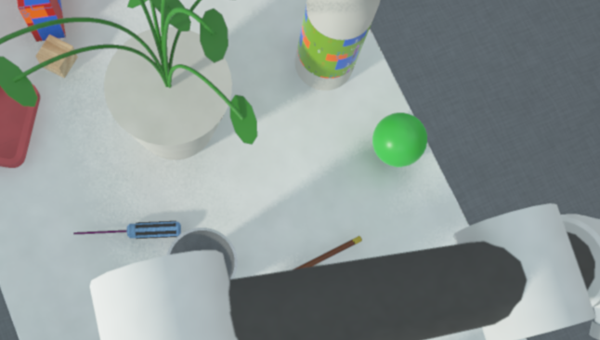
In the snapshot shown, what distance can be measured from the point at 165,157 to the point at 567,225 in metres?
0.532

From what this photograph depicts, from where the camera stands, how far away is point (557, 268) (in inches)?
17.77

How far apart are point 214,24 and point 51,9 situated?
1.336 feet

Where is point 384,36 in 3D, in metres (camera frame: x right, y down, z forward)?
(0.192, -0.305, 1.791)

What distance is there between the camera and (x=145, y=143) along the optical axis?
84.9cm

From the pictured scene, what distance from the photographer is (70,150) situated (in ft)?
3.102

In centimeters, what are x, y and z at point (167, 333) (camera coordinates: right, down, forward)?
(-5.8, 7.2, 34.1)

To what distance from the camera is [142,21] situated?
3.280ft

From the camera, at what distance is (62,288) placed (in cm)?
90.0

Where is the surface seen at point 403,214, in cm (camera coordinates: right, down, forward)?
(12.8, 5.4, 96.2)

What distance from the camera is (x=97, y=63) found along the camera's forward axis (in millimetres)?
979

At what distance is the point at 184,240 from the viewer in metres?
0.836

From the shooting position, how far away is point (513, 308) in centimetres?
44.9

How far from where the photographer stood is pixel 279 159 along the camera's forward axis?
3.171 ft

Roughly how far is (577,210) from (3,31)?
1.258 metres

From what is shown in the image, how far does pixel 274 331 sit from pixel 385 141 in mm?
578
